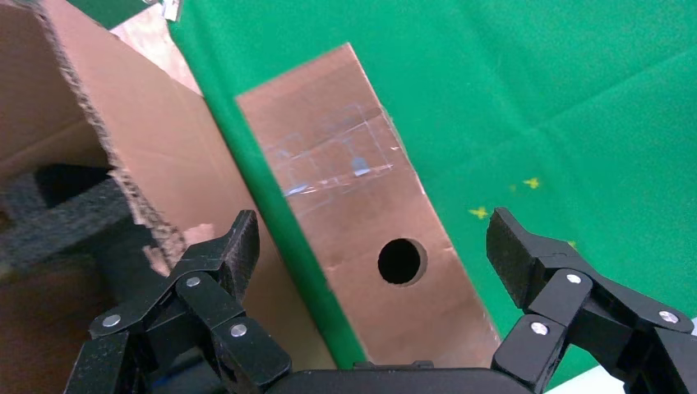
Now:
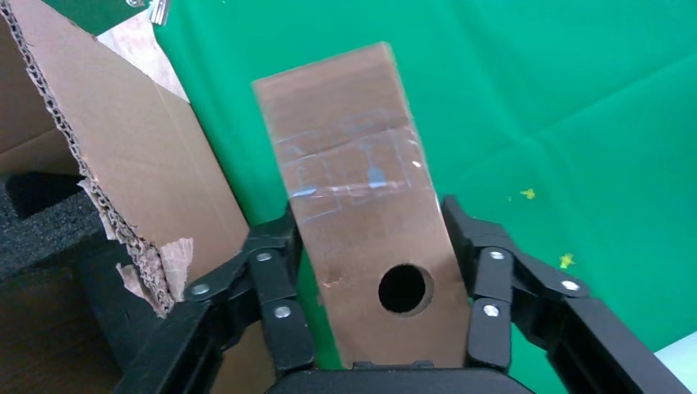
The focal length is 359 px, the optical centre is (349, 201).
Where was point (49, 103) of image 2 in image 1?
[83, 100]
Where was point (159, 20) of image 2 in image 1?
[173, 17]
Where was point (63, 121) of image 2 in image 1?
[97, 117]
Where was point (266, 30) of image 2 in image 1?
[276, 25]
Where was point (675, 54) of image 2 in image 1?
[681, 43]
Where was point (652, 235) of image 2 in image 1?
[654, 224]
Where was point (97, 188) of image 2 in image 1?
[127, 177]
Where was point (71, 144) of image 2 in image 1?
[102, 137]
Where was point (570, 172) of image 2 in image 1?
[574, 162]
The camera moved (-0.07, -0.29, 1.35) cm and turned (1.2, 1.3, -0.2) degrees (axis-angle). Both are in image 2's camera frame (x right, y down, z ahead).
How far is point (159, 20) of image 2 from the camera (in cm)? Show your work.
Same point in image 1: (173, 17)
Lens distortion: small
Corrected for the turn = (173, 17) rotated by (-1.2, -1.3, 0.2) degrees = (165, 24)
Parallax in x = 165 − 159 = 6 px, too small to triangulate
Depth by eye ≈ 35.2 cm
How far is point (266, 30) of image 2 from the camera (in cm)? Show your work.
Same point in image 1: (276, 25)
Lens distortion: small
Corrected for the turn = (276, 25) rotated by (-1.2, -1.3, 0.2) degrees = (269, 33)
Parallax in x = 269 − 266 = 3 px, too small to triangulate
Depth by eye ≈ 35.4 cm
